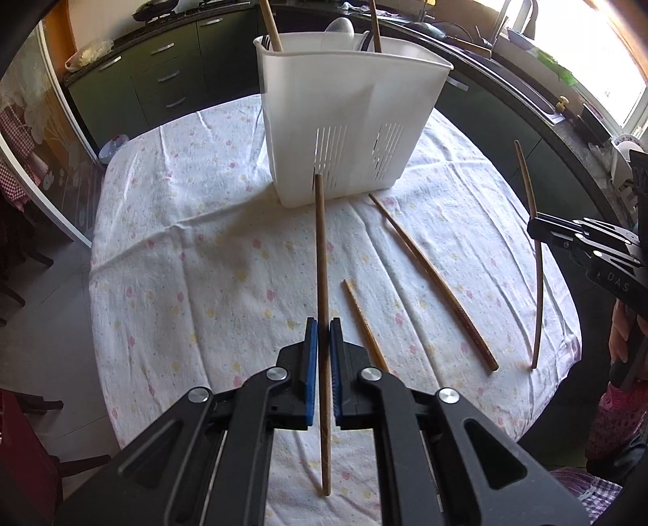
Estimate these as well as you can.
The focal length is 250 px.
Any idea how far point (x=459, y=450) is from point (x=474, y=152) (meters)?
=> 0.425
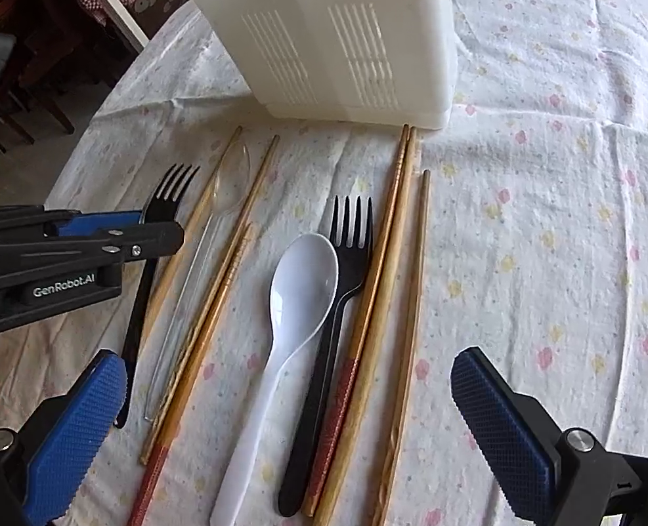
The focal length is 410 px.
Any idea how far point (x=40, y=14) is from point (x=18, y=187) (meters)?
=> 0.997
